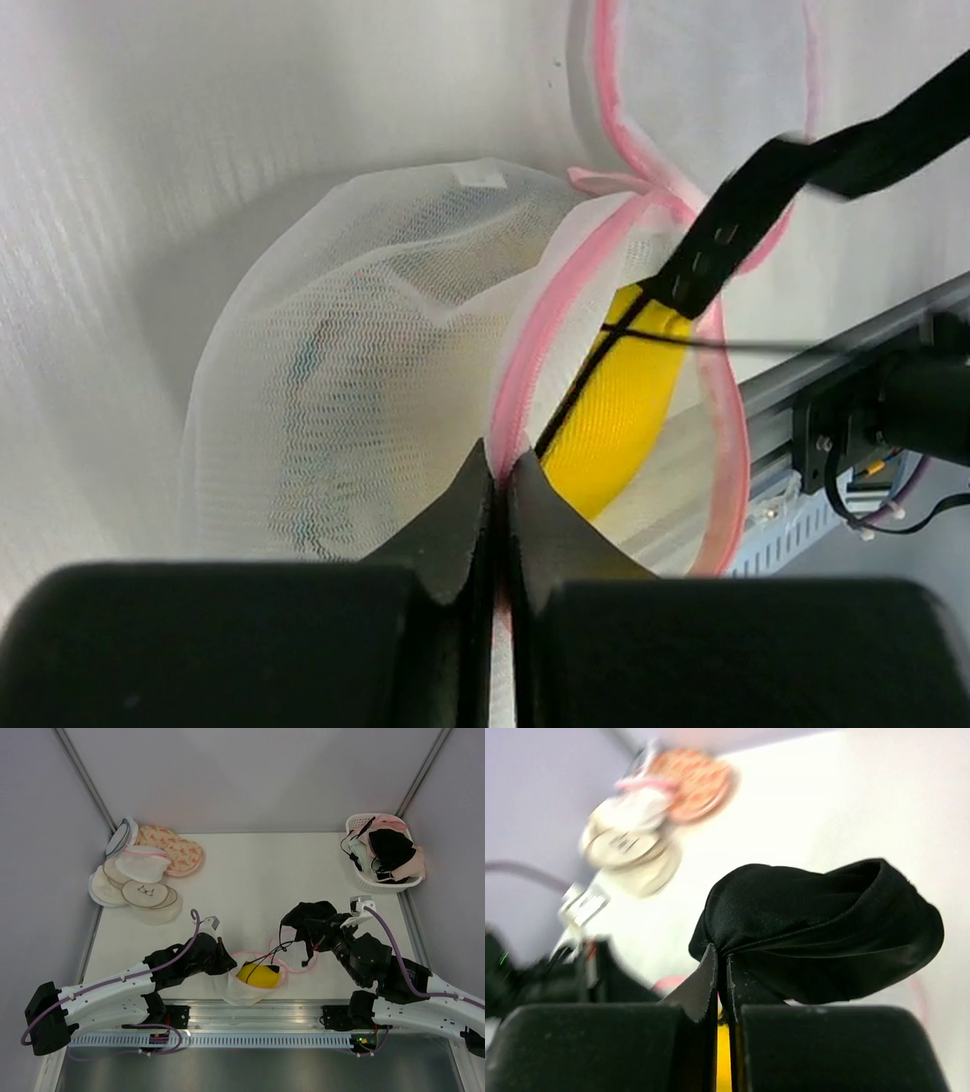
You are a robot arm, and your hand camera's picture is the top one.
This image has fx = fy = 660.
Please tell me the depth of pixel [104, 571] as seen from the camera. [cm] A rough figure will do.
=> 4cm
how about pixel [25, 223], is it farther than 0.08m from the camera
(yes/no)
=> yes
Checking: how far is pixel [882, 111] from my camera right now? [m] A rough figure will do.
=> 0.38m
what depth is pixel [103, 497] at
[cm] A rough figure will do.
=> 19cm
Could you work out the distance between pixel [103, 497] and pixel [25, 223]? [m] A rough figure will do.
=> 0.08m
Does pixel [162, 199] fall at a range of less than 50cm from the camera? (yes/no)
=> yes
